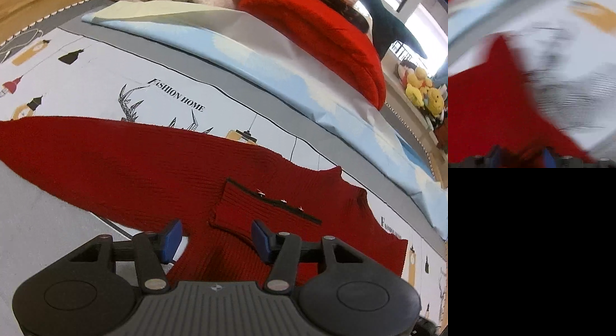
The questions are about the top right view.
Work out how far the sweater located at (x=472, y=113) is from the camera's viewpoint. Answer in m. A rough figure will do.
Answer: The sweater located at (x=472, y=113) sits about 0.19 m away.
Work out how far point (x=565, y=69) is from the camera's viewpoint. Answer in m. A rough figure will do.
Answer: Point (x=565, y=69) sits about 0.22 m away.
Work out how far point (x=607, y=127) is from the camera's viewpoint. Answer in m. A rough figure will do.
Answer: Point (x=607, y=127) sits about 0.16 m away.
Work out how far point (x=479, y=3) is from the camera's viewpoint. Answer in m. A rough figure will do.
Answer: Point (x=479, y=3) sits about 0.48 m away.
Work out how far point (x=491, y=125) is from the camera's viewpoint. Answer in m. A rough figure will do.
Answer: Point (x=491, y=125) sits about 0.18 m away.
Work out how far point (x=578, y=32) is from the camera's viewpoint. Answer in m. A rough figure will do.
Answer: Point (x=578, y=32) sits about 0.25 m away.
